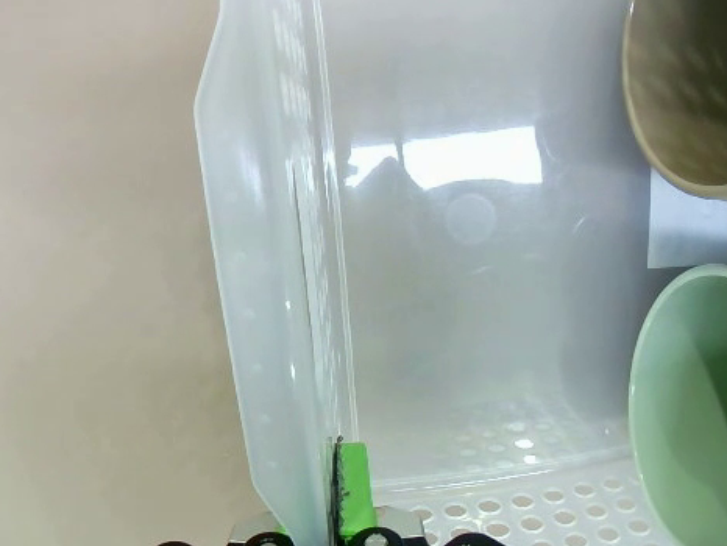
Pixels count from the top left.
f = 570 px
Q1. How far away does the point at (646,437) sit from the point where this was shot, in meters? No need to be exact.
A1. 0.19 meters.

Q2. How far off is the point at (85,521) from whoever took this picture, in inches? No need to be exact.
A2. 9 inches.

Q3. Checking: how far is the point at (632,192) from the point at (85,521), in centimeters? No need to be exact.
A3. 27 centimeters.

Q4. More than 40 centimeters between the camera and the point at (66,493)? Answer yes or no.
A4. No.

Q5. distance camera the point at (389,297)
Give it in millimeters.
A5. 194 millimeters.

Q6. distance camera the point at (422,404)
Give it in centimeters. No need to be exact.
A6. 21 centimeters.

